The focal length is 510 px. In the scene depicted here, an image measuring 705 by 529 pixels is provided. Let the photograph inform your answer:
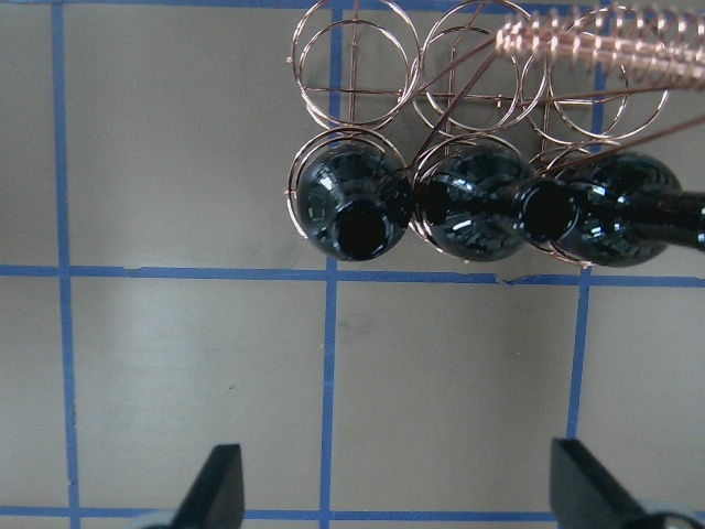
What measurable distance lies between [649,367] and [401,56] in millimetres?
373

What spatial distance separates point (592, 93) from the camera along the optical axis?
0.45 metres

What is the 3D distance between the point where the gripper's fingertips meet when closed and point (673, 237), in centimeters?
18.5

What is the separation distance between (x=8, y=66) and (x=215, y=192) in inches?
8.18

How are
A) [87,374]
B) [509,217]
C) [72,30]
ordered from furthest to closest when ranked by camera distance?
[87,374] > [72,30] > [509,217]

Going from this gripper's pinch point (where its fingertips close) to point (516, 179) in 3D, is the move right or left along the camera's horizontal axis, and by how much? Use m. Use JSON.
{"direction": "right", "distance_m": 0.080}

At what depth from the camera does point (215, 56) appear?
446mm

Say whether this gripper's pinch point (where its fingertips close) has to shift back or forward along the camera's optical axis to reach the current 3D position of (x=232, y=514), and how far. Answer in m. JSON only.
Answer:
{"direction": "back", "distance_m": 0.025}

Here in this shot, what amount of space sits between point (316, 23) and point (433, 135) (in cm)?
14.0

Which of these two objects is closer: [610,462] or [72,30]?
[72,30]

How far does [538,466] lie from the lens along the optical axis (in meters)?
0.50

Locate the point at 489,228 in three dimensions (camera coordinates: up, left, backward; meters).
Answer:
(0.020, -0.076, -0.287)

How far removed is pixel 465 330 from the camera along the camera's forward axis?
0.48m

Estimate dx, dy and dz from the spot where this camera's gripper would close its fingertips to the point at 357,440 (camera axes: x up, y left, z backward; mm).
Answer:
(-112, 9, -334)

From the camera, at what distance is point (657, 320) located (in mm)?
485

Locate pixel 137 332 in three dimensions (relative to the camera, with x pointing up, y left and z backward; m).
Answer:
(-0.063, 0.202, -0.477)

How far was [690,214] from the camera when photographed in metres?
0.24

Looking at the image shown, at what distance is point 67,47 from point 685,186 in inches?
22.28

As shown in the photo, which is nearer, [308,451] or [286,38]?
[286,38]

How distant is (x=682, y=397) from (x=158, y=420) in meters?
0.51

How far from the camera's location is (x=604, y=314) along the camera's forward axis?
483 mm

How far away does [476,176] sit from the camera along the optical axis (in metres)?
0.30

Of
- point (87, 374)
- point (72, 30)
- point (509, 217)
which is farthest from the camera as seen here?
point (87, 374)

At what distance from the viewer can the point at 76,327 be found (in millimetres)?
475

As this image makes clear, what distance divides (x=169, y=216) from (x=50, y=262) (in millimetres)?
118

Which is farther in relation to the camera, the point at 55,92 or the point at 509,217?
the point at 55,92

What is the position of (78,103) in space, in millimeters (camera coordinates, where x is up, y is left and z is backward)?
(142, 242, -449)
